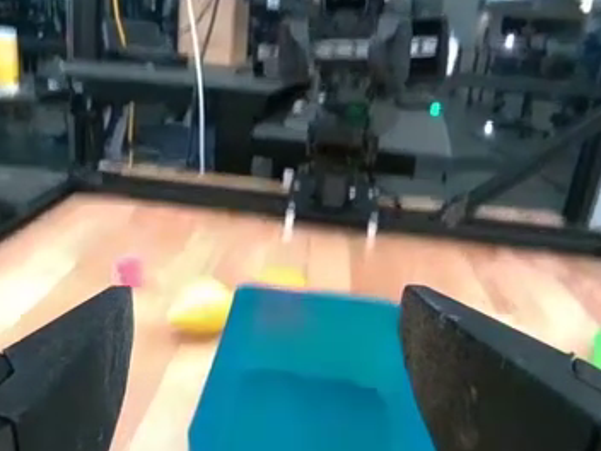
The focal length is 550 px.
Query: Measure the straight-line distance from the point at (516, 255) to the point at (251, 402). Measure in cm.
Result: 47.8
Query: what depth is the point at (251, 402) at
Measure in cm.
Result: 38.3
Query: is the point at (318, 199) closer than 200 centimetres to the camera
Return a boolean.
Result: true
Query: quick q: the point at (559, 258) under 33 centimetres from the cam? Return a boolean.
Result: false
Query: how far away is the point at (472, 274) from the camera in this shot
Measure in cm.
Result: 66.2
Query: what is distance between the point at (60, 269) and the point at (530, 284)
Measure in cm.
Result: 51.0
